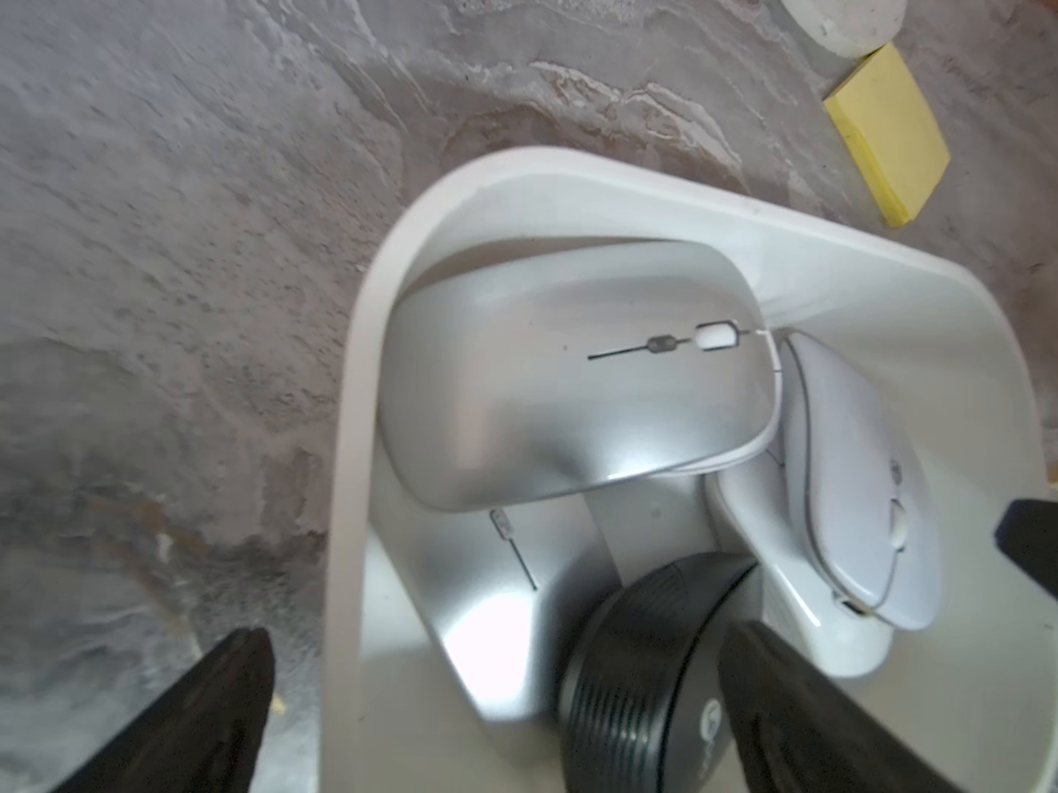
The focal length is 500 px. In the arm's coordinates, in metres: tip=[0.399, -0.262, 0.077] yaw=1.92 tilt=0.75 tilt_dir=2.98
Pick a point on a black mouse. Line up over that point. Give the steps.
Black mouse: pixel (645, 660)
Spot straight below the gripper: (439, 592)
Gap right in the picture ~ 0.043 m
Gap up in the picture ~ -0.014 m
Picture right, in the arm's axes = (cos(yaw), sin(yaw)) = (cos(1.92), sin(1.92)) = (-0.342, 0.940)
Picture up, in the arm's axes = (-sin(yaw), cos(yaw)) = (-0.940, -0.342)
Move = gap right * picture right + gap up * picture up = 0.043 * (-0.342, 0.940) + (-0.014) * (-0.940, -0.342) = (-0.002, 0.045) m
Goal = tip + move = (0.399, -0.262) + (-0.002, 0.045) = (0.397, -0.217) m
Distance to move = sqrt((-0.002)**2 + 0.045**2) = 0.045 m
Lined up to begin with (within 0.02 m)? 0.045 >= 0.02, so no
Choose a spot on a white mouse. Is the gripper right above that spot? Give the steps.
White mouse: pixel (852, 489)
Spot straight below the gripper: (439, 592)
Gap right in the picture ~ 0.124 m
Gap up in the picture ~ 0.021 m
Picture right, in the arm's axes = (cos(yaw), sin(yaw)) = (cos(1.92), sin(1.92)) = (-0.342, 0.940)
Picture up, in the arm's axes = (-sin(yaw), cos(yaw)) = (-0.940, -0.342)
Move = gap right * picture right + gap up * picture up = 0.124 * (-0.342, 0.940) + 0.021 * (-0.940, -0.342) = (-0.062, 0.109) m
Goal = tip + move = (0.399, -0.262) + (-0.062, 0.109) = (0.337, -0.153) m
Distance to move = sqrt((-0.062)**2 + 0.109**2) = 0.125 m
Lined up (within 0.02 m)? 0.125 >= 0.02, so no
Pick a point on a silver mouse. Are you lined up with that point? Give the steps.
Silver mouse: pixel (567, 381)
Spot straight below the gripper: (439, 592)
Gap right in the picture ~ 0.028 m
Gap up in the picture ~ 0.050 m
Picture right, in the arm's axes = (cos(yaw), sin(yaw)) = (cos(1.92), sin(1.92)) = (-0.342, 0.940)
Picture up, in the arm's axes = (-sin(yaw), cos(yaw)) = (-0.940, -0.342)
Move = gap right * picture right + gap up * picture up = 0.028 * (-0.342, 0.940) + 0.050 * (-0.940, -0.342) = (-0.057, 0.009) m
Goal = tip + move = (0.399, -0.262) + (-0.057, 0.009) = (0.342, -0.253) m
Distance to move = sqrt((-0.057)**2 + 0.009**2) = 0.058 m
Lined up (within 0.02 m)? 0.058 >= 0.02, so no
